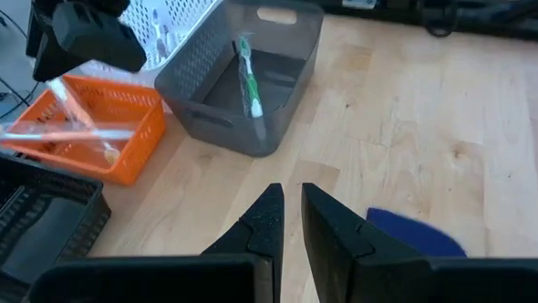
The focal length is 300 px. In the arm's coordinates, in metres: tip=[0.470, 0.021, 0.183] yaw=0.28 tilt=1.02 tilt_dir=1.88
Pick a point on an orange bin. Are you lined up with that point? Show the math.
Orange bin: at (117, 102)
Spot straight below the gripper: (287, 297)
Gap right in the picture ≈ -0.202 m
Gap up in the picture ≈ 0.215 m
Picture right, in the arm's axes = (cos(yaw), sin(yaw)) = (cos(0.28), sin(0.28)) = (0.961, 0.276)
Picture up, in the arm's axes = (-sin(yaw), cos(yaw)) = (-0.276, 0.961)
Move = gap right × picture right + gap up × picture up = -0.202 × (0.961, 0.276) + 0.215 × (-0.276, 0.961) = (-0.253, 0.151) m
Target = tip + move = (0.470, 0.021) + (-0.253, 0.151) = (0.217, 0.172) m
Distance to move = √((-0.253)² + 0.151²) = 0.295 m
Lined up (within 0.02 m)? 0.295 ≥ 0.02, so no
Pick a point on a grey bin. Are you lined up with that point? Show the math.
Grey bin: at (198, 79)
Spot straight below the gripper: (287, 297)
Gap right in the picture ≈ -0.103 m
Gap up in the picture ≈ 0.250 m
Picture right, in the arm's axes = (cos(yaw), sin(yaw)) = (cos(0.28), sin(0.28)) = (0.961, 0.276)
Picture up, in the arm's axes = (-sin(yaw), cos(yaw)) = (-0.276, 0.961)
Move = gap right × picture right + gap up × picture up = -0.103 × (0.961, 0.276) + 0.250 × (-0.276, 0.961) = (-0.168, 0.212) m
Target = tip + move = (0.470, 0.021) + (-0.168, 0.212) = (0.302, 0.233) m
Distance to move = √((-0.168)² + 0.212²) = 0.270 m
Lined up (within 0.02 m)? 0.270 ≥ 0.02, so no
